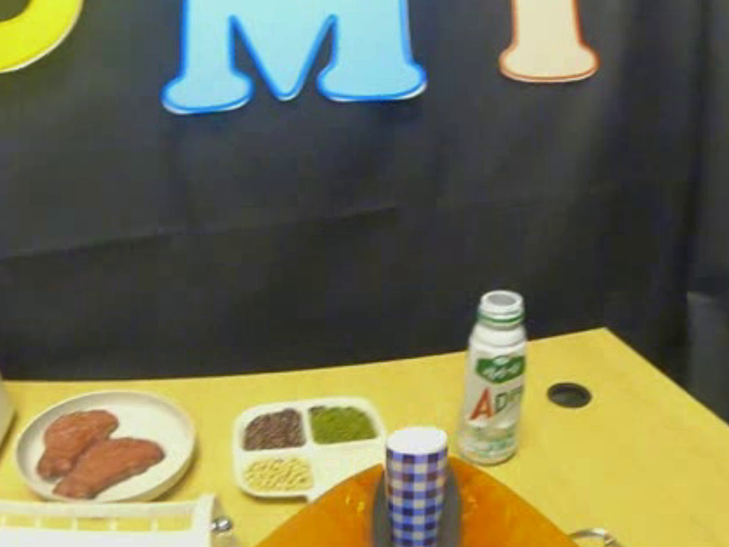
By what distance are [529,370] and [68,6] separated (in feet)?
2.65

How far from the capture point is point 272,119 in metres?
0.71

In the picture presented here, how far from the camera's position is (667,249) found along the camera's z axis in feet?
2.99

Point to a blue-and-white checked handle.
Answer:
(416,526)

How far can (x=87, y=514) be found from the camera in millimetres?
376

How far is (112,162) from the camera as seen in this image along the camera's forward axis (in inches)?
26.31

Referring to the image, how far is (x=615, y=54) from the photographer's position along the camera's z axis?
0.80 metres

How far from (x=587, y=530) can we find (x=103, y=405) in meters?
0.51

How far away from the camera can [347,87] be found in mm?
729

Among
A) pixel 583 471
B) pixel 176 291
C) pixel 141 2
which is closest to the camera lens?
pixel 583 471

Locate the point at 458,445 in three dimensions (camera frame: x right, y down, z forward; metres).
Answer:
(0.087, 0.191, 0.525)

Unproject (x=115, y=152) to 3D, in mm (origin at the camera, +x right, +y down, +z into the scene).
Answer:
(-321, -171, 666)

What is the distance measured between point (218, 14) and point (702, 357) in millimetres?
990

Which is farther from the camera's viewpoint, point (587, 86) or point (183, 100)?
point (587, 86)

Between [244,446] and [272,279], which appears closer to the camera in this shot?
[244,446]

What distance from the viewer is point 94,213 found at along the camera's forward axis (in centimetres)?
68.1

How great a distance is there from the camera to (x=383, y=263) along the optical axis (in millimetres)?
820

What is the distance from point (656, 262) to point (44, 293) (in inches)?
38.75

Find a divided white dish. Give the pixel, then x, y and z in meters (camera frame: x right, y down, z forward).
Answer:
[308,443], at (-0.057, 0.190, 0.536)

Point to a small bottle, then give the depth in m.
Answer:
[493,382], 0.466 m
